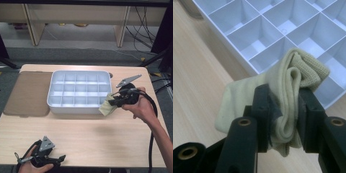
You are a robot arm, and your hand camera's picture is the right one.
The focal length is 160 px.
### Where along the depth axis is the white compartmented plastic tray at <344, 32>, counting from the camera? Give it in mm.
241 millimetres

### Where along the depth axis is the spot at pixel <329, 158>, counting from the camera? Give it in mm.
64 millimetres

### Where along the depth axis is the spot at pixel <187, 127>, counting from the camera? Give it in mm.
262 millimetres

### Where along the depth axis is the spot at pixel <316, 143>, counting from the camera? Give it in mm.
75 millimetres

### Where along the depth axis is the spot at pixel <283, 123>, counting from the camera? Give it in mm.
85 millimetres

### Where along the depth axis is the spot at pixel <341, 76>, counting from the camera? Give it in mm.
267 millimetres

